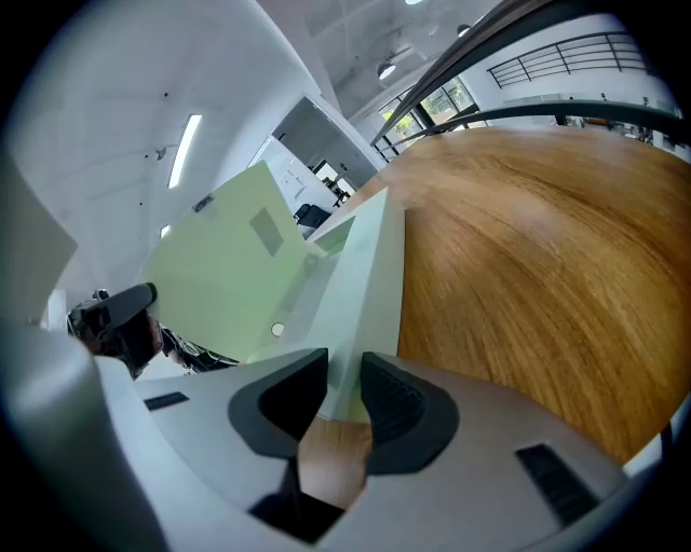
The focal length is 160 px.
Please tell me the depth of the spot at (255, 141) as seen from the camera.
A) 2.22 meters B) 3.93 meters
A
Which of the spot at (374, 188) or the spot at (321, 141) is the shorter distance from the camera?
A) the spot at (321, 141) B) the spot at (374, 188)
B
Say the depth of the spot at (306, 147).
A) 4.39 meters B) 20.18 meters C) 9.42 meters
A
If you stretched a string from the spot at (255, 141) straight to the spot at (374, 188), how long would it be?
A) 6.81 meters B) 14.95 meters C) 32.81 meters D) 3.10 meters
D
